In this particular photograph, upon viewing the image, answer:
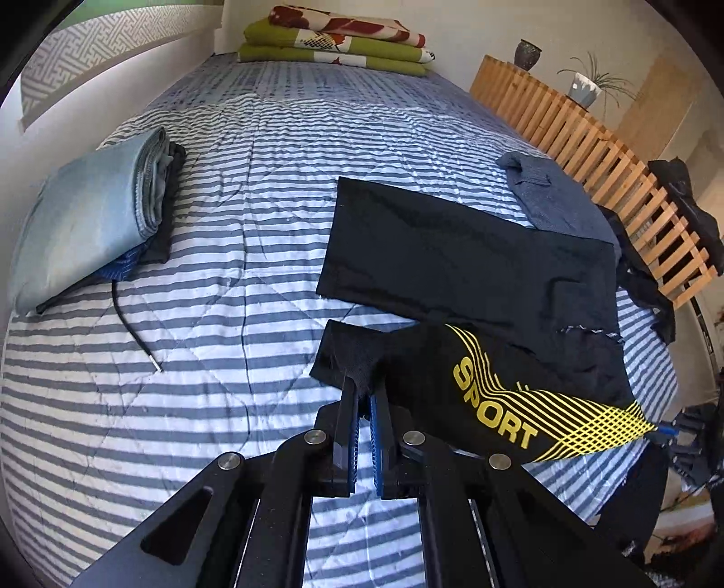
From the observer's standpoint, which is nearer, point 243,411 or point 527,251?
point 243,411

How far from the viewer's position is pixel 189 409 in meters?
0.179

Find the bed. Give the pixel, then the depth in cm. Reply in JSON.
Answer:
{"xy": [226, 362], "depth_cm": 20.6}

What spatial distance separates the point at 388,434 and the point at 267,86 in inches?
33.15

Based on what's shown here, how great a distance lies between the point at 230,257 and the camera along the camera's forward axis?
0.832ft

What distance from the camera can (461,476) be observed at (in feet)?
0.204

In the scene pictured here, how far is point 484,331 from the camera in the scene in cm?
27.0

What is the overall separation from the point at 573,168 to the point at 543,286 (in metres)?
0.746

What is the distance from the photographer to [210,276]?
23.9cm

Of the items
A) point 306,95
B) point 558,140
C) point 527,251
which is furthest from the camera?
point 558,140

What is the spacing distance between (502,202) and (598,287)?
21.5 cm

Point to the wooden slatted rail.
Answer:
(610,158)

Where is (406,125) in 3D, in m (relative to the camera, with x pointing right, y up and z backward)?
(0.091, 0.375, -0.480)

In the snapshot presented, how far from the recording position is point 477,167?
457 millimetres

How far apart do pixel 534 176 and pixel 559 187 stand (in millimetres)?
77

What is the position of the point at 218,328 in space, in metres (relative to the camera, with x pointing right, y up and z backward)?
(-0.123, -0.018, -0.218)

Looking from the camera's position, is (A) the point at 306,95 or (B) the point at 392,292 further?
(A) the point at 306,95

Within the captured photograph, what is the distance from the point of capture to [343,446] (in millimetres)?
73

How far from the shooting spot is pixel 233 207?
0.289 meters
